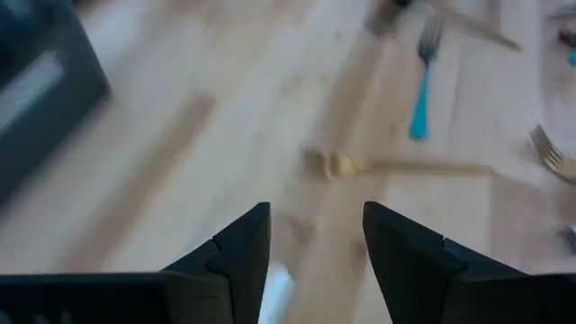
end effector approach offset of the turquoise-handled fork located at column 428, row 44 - 11.4 inches.
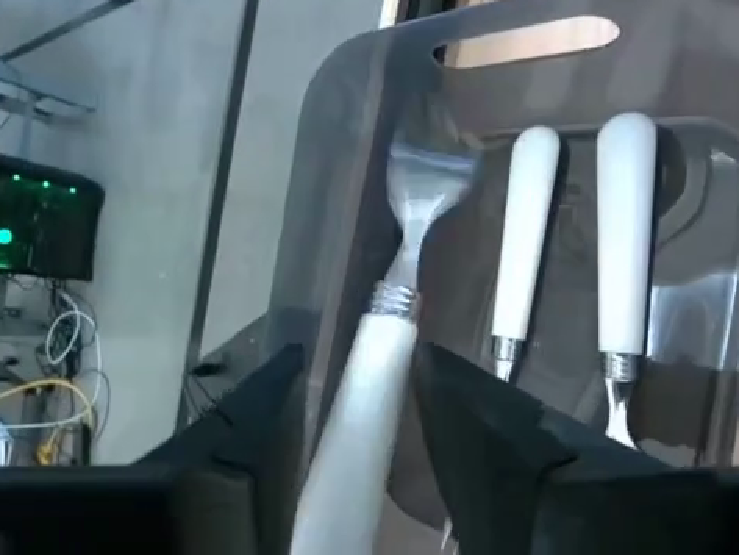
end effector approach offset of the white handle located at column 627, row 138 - 3.2 inches.
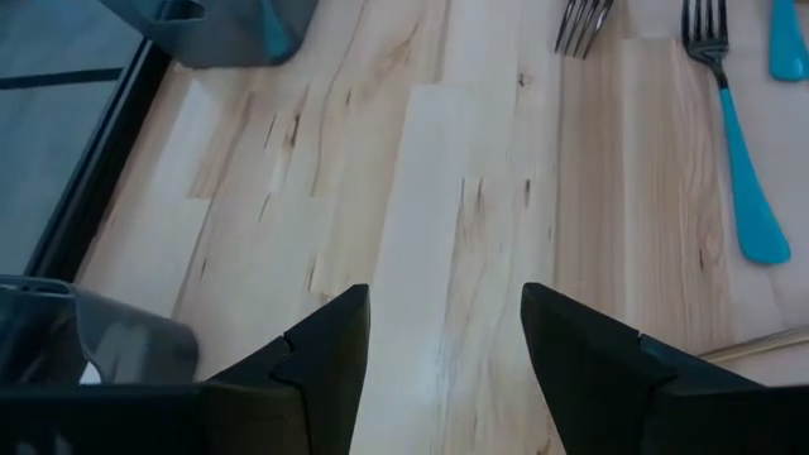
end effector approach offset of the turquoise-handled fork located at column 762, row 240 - 3.1 inches.
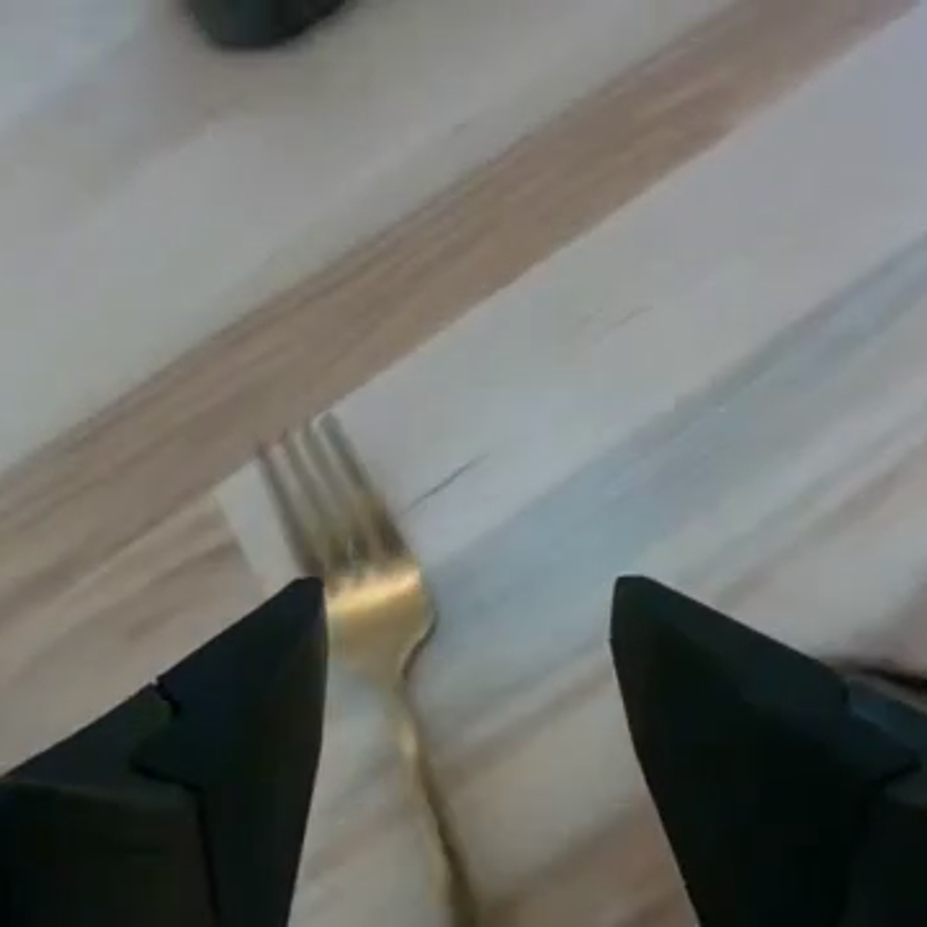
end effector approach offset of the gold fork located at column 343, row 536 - 2.8 inches.
